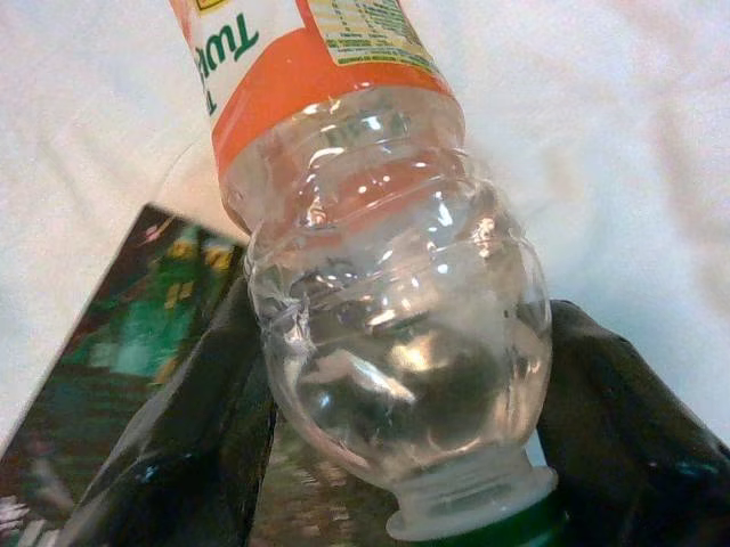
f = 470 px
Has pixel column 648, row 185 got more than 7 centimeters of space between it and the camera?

yes

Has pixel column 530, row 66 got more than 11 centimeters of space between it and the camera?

yes

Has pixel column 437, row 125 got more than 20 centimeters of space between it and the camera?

no

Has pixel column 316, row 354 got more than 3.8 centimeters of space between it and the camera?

yes

